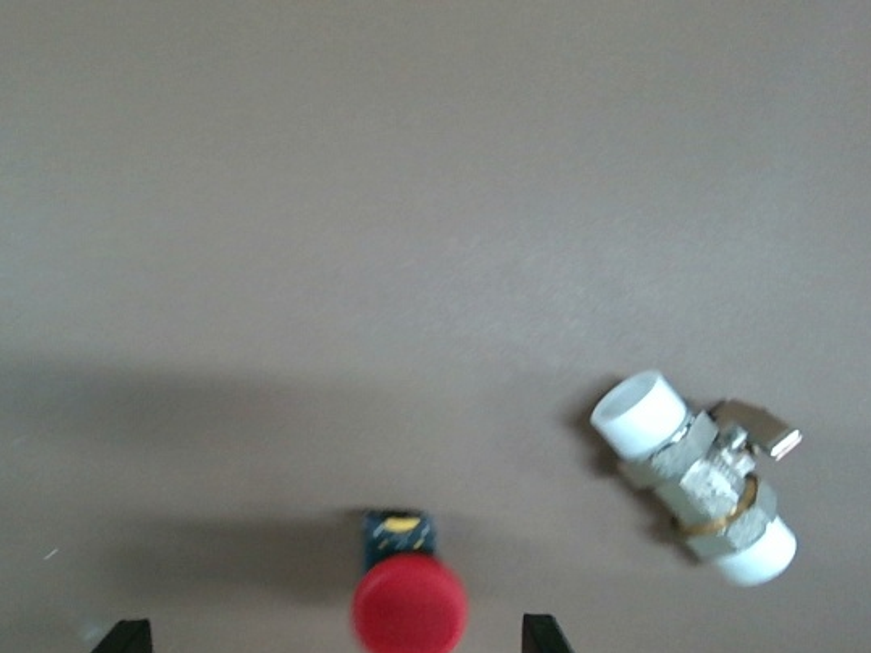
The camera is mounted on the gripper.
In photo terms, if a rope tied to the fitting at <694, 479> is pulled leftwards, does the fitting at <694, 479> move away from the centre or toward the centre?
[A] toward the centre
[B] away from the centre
[A]
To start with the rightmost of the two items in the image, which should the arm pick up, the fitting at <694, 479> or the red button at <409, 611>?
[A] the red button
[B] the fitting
[B]
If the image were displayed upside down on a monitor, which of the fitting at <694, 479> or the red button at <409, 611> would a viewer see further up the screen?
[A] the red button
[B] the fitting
[A]
